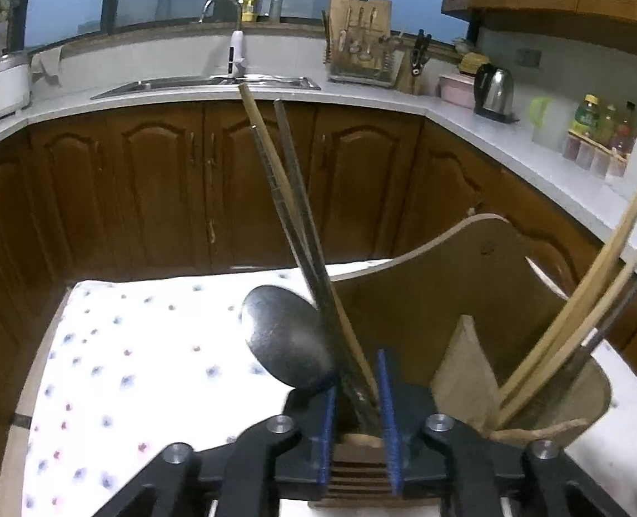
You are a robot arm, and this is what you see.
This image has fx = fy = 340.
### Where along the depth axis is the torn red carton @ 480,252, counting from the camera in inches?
Not found

### how far is it the spot at pixel 230,317 to the spoon @ 285,335
Use inches.
10.0 in

